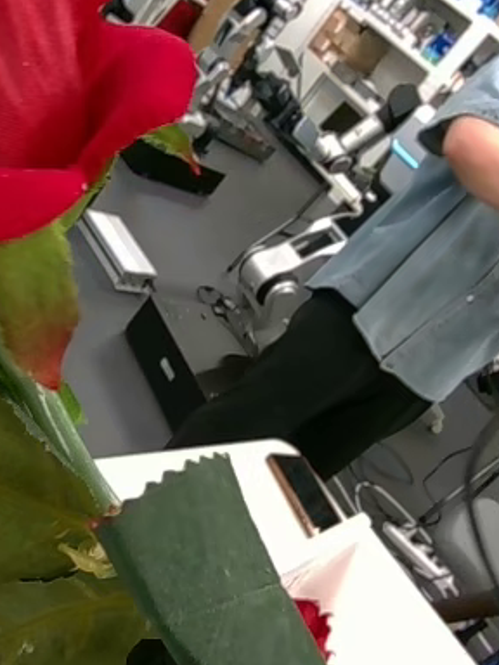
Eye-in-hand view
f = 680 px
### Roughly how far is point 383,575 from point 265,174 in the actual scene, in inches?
190.1 in.

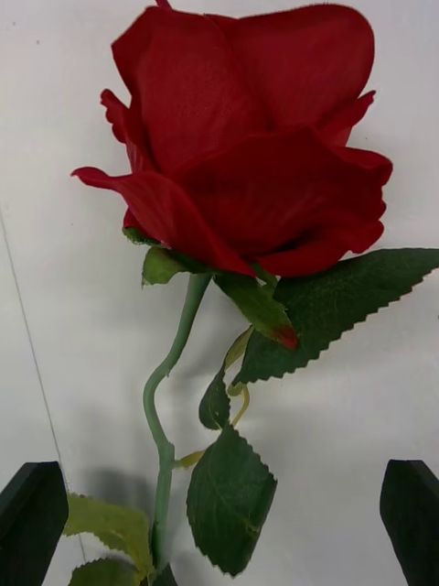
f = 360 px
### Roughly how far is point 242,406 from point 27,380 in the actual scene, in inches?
3.8 in.

